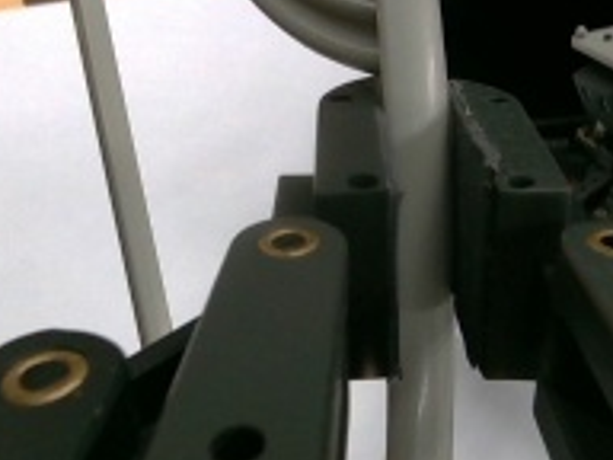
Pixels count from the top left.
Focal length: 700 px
From the lens, pixel (272,91) is about 57 cm away.
Looking at pixel (499,231) and pixel (164,228), the one further back is pixel (164,228).
Relative to the camera, pixel (598,84) sits at a depth of 34 cm.
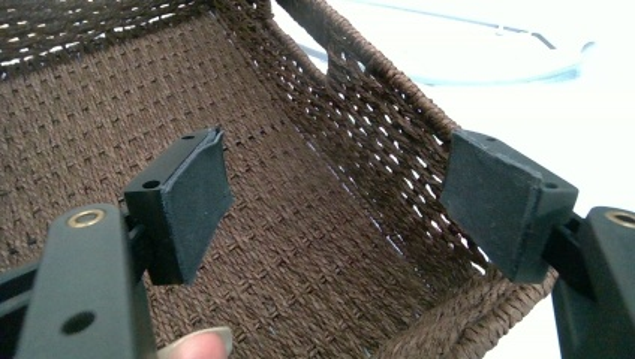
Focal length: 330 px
From the lens, pixel (137,105) is about 28 cm away.
Looking at pixel (235,189) and pixel (414,44), the one further back is pixel (414,44).
Relative to the camera, pixel (518,220) sits at a depth of 8 cm.
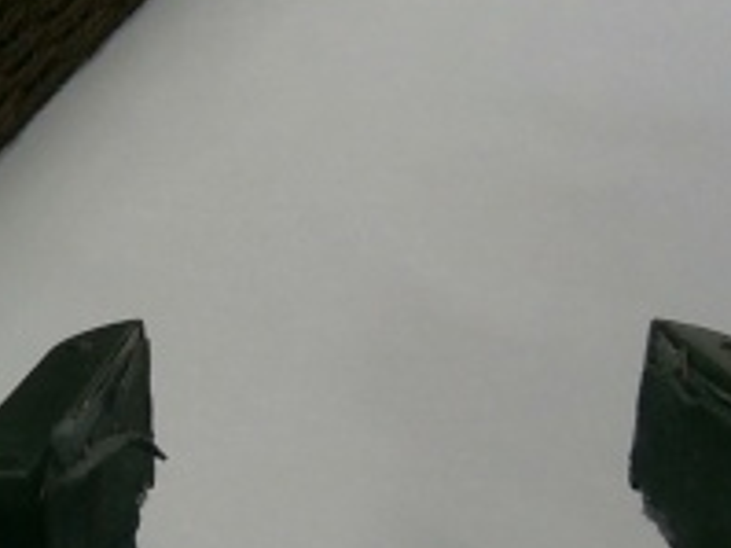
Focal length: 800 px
From the lens, pixel (34,450) is about 7 cm away.
Looking at pixel (123,520) and pixel (233,457), the one further back is pixel (233,457).
Relative to the camera, pixel (394,229) sits at a depth of 24 cm.
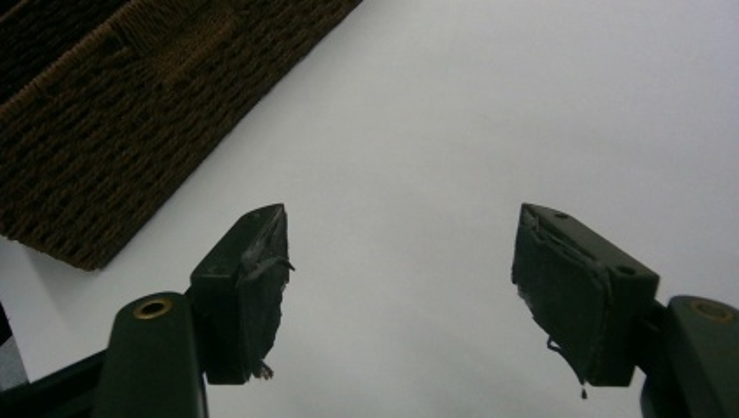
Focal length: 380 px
From the lens, pixel (379,30) is about 34 cm away.
Looking at pixel (711,319) and pixel (527,206), the one further back is pixel (527,206).
Relative to the camera, pixel (506,147) sits at a depth of 23 cm.
